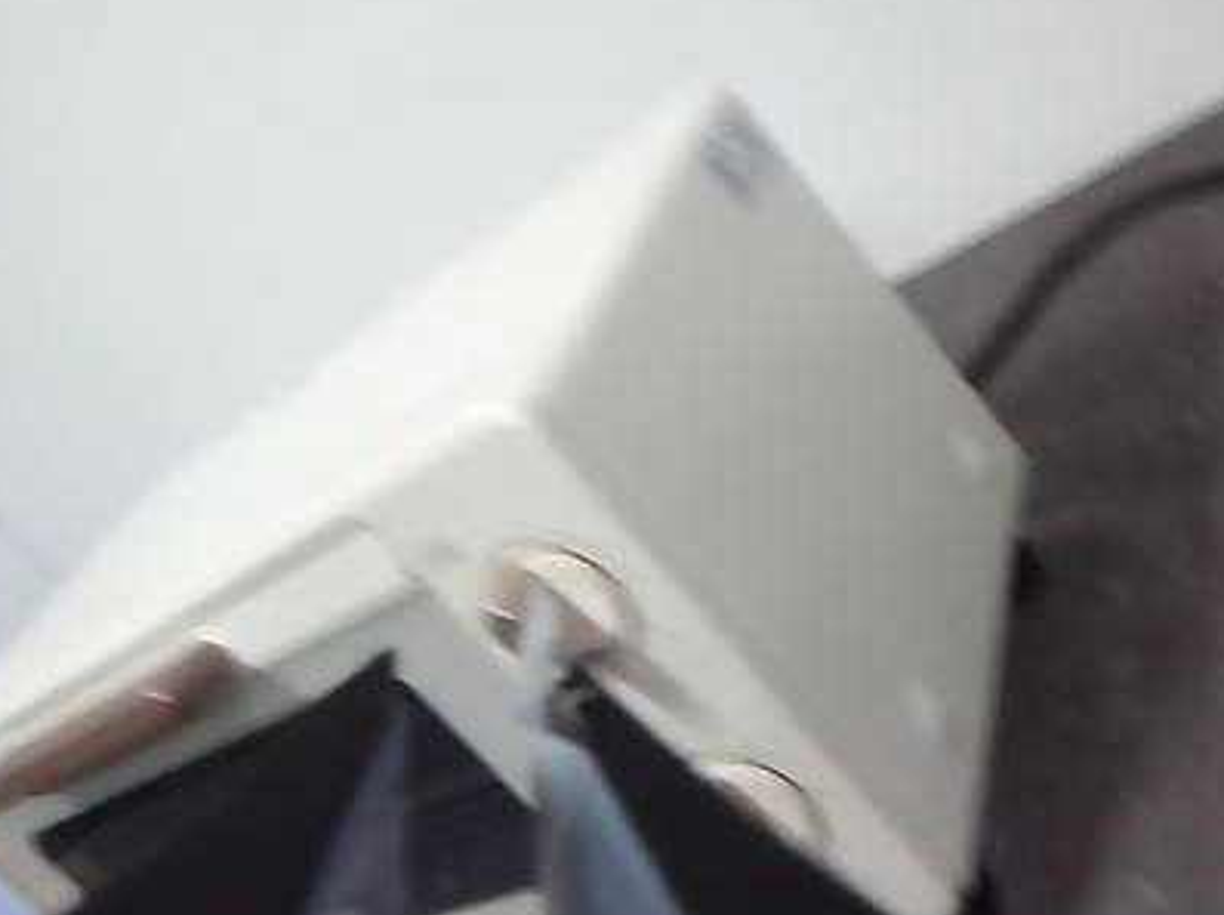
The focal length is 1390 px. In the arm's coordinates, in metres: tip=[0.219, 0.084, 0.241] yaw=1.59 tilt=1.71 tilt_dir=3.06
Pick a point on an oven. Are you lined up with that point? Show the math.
Oven: at (701, 485)
Spot straight below the gripper: below the picture
Offset right in the picture ≈ 0.026 m
Offset up in the picture ≈ 0.217 m
Picture right, in the arm's axes = (cos(yaw), sin(yaw)) = (cos(1.59), sin(1.59)) = (-0.019, 1.000)
Picture up, in the arm's axes = (-sin(yaw), cos(yaw)) = (-1.000, -0.019)
Move = offset right × picture right + offset up × picture up = 0.026 × (-0.019, 1.000) + 0.217 × (-1.000, -0.019) = (-0.217, 0.022) m
Target = tip + move = (0.219, 0.084) + (-0.217, 0.022) = (0.002, 0.106) m
Length of the move = √((-0.217)² + 0.022²) = 0.218 m
Lined up (within 0.02 m)? 0.218 ≥ 0.02, so no
